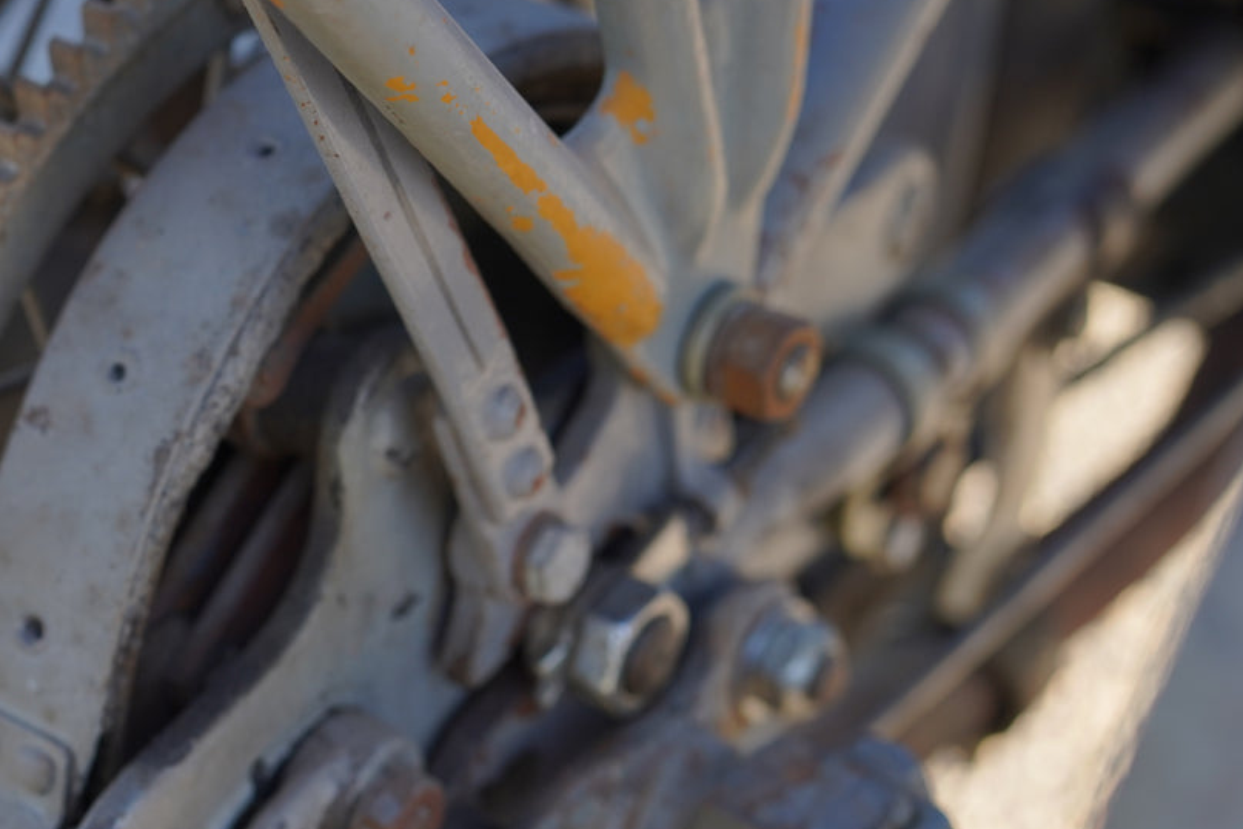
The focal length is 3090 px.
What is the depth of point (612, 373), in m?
0.548
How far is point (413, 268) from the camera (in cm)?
47.4
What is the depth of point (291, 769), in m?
0.514
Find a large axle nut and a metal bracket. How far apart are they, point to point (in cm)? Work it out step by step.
Large axle nut: at (627, 644), depth: about 54.3 cm
Metal bracket: at (267, 714), depth: about 51.2 cm
Gap in the image plane: about 6.5 cm
Depth gap = 54.3 - 51.2 = 3.1 cm
Distance = sqrt(gap in the image plane^2 + depth gap^2) = sqrt(6.5^2 + 3.1^2) = 7.2 cm
